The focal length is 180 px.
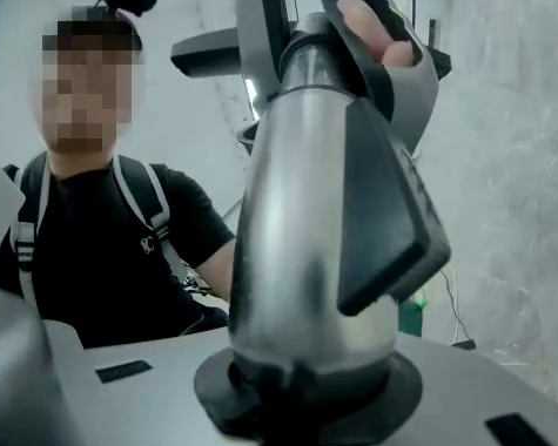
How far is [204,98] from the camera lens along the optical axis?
90.75 inches

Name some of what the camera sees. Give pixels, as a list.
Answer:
- silver vacuum wand (291, 241)

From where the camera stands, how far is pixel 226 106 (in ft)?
8.563

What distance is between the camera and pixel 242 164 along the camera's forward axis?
335.3 centimetres

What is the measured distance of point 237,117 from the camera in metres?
2.674

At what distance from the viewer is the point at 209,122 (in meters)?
2.523

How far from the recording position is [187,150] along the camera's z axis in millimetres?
2398

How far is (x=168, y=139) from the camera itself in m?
2.121

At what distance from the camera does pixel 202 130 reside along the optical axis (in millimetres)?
2478
